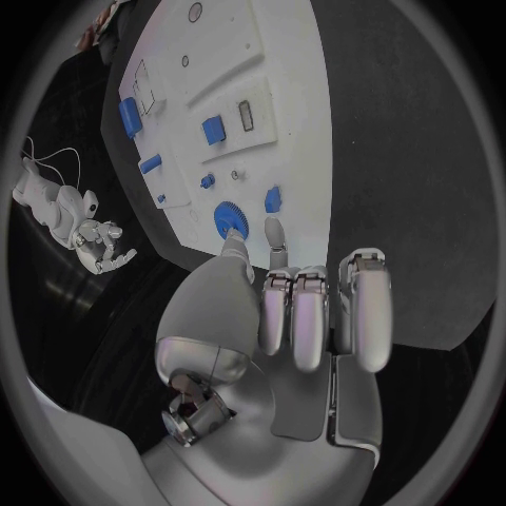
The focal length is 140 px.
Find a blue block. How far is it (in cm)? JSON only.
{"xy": [213, 127], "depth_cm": 12.1}
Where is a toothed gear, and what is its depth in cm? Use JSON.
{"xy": [227, 215], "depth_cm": 20.5}
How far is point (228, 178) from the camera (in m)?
0.18
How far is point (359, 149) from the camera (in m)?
0.09
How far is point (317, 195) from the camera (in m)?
0.14
